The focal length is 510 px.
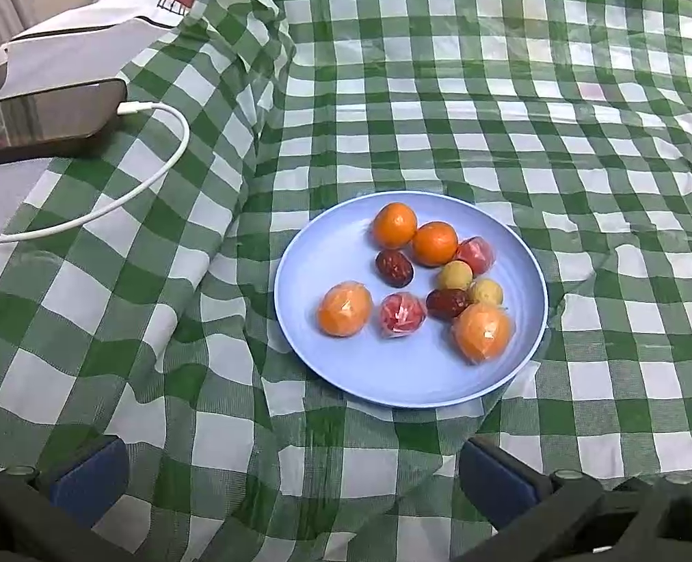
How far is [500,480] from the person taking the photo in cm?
11.3

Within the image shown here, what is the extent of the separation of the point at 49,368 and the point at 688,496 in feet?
0.81

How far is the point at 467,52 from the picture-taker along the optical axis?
22.85 inches

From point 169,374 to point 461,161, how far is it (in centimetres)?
35.4

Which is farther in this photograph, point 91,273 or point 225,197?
point 225,197

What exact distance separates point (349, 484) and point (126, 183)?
0.23 m

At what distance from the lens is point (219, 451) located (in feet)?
0.82

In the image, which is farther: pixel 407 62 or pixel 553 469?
pixel 407 62

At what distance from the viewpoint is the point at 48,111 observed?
0.953ft

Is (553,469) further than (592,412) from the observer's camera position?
No

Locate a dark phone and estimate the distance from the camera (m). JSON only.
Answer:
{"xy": [22, 124], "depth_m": 0.281}

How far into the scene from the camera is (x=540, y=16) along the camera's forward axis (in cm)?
55.7

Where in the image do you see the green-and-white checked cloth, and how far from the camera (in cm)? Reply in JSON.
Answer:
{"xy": [552, 87], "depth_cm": 57.0}

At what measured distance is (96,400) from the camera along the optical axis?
20.7 cm

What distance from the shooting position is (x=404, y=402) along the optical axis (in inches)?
12.30

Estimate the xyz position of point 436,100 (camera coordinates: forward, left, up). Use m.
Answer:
(0.555, -0.107, 0.207)

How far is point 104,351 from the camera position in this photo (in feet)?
0.77

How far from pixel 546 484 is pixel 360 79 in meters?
0.57

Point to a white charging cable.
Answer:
[107, 210]

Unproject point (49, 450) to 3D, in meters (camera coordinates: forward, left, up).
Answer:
(0.180, 0.124, -0.070)

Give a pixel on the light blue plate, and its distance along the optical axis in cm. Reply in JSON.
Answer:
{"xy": [401, 374], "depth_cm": 33.8}
